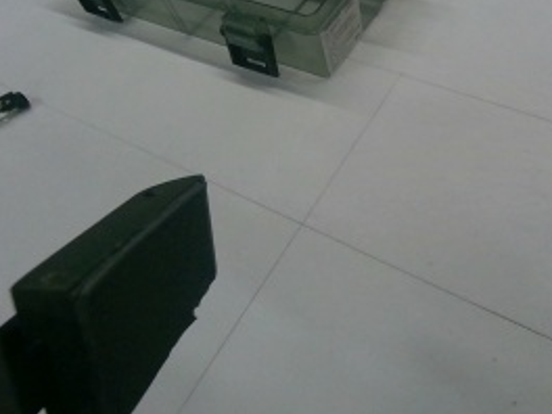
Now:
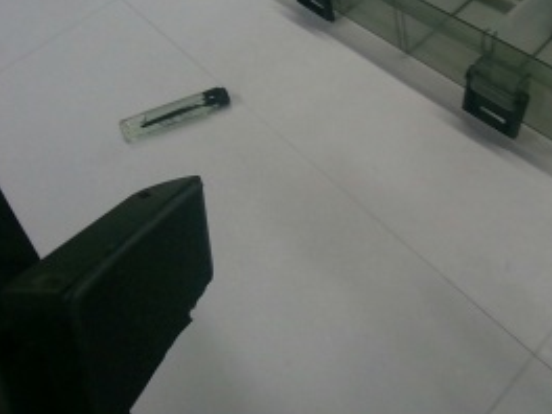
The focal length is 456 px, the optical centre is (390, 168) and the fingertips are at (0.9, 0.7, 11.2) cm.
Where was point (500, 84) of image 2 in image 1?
[243, 31]
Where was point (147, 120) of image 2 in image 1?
out of view
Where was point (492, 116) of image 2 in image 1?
[256, 63]
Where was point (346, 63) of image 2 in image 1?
[136, 53]
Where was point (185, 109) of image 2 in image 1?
out of view
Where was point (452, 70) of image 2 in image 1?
[217, 35]
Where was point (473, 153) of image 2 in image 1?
[247, 96]
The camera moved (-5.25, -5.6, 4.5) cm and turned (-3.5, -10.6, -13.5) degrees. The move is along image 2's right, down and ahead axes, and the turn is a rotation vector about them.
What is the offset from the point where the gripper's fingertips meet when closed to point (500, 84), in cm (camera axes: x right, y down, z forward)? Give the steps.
Same point in image 1: (243, 31)
Lens distortion: small
With the camera's turn undone = (243, 31) rotated by (3.5, 10.6, 13.5) degrees = (367, -15)
Parallax in x = 367 - 500 = -133 px
Pixels from centre = 367 - 390 = -23 px
Depth = (focal length · move right - pixels from centre · move ahead) / parallax = (456 · (-5.25) - (-23) · 4.5) / (-133) = (-2394 - (-103.5)) / (-133) = -2290.5 / (-133) = 17.2 cm
Right of the camera = (x - centre x) · depth / focal length = (500 - 390) · 17.2 / 456 = 4.1 cm
Down from the camera = (y - centre y) · depth / focal length = (84 - 168) · 17.2 / 456 = -3.2 cm
From the fingertips = (right, down, depth) - fingertips = (4.1, -3.2, 17.2) - (0.9, 0.7, 11.2) = (3.2, -3.9, 6.0) cm
Would the fingertips close on that exact spot? no
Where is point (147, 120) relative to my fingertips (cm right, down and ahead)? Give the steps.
Same point in image 1: out of view, so can't triangulate
Depth by eye ≈ 21.6 cm
Right of the camera = (x - centre x) · depth / focal length = (147 - 390) · 21.6 / 456 = -11.5 cm
Down from the camera = (y - centre y) · depth / focal length = (120 - 168) · 21.6 / 456 = -2.3 cm
From the fingertips = (right, down, depth) - fingertips = (-11.5, -2.3, 21.6) - (0.9, 0.7, 11.2) = (-12.4, -3.0, 10.4) cm
Would the fingertips close on that exact spot? no
